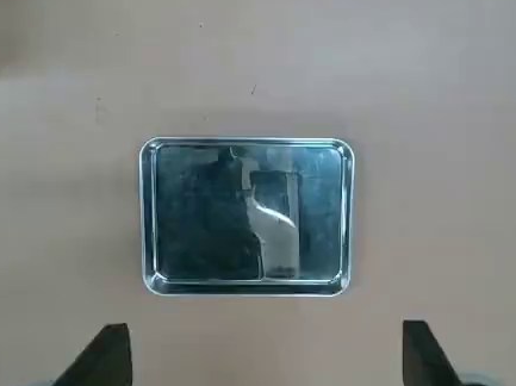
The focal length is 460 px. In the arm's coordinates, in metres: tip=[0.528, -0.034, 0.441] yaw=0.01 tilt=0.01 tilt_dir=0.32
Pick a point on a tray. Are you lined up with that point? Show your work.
Tray: pixel (247, 217)
Where the gripper would land: (286, 168)
Gap right in the picture ≈ -0.052 m
Gap up in the picture ≈ -0.063 m
Picture right, in the arm's axes = (cos(yaw), sin(yaw)) = (cos(0.01), sin(0.01)) = (1.000, 0.010)
Picture up, in the arm's axes = (-sin(yaw), cos(yaw)) = (-0.010, 1.000)
Move = gap right × picture right + gap up × picture up = -0.052 × (1.000, 0.010) + (-0.063) × (-0.010, 1.000) = (-0.051, -0.064) m
New position = tip + move = (0.528, -0.034) + (-0.051, -0.064) = (0.477, -0.098) m
Distance to move = √((-0.051)² + (-0.064)²) = 0.082 m
Lined up (within 0.02 m)? 0.082 ≥ 0.02, so no
